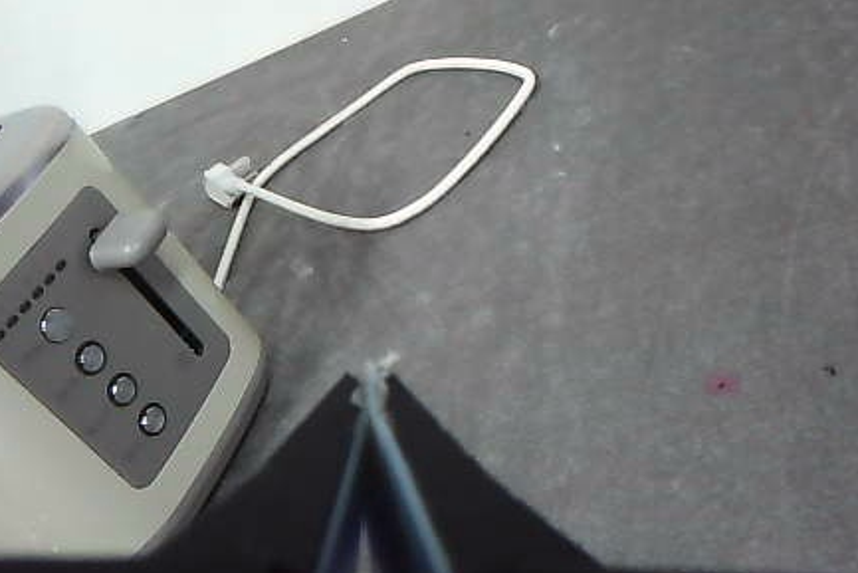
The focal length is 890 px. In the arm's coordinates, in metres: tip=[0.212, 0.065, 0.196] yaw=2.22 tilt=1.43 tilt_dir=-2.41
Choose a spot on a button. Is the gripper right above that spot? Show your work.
Button: at (56, 326)
Where the gripper would land: below the image
Gap right in the image ~ -0.175 m
Gap up in the image ~ 0.182 m
Image right, in the arm's axes = (cos(yaw), sin(yaw)) = (cos(2.22), sin(2.22)) = (-0.605, 0.797)
Image up, in the arm's axes = (-sin(yaw), cos(yaw)) = (-0.797, -0.605)
Move = gap right * image right + gap up * image up = -0.175 * (-0.605, 0.797) + 0.182 * (-0.797, -0.605) = (-0.039, -0.250) m
Goal = tip + move = (0.212, 0.065) + (-0.039, -0.250) = (0.173, -0.185) m
Length of the move = sqrt((-0.039)**2 + (-0.250)**2) = 0.253 m
Lined up (within 0.02 m)? 0.253 >= 0.02, so no
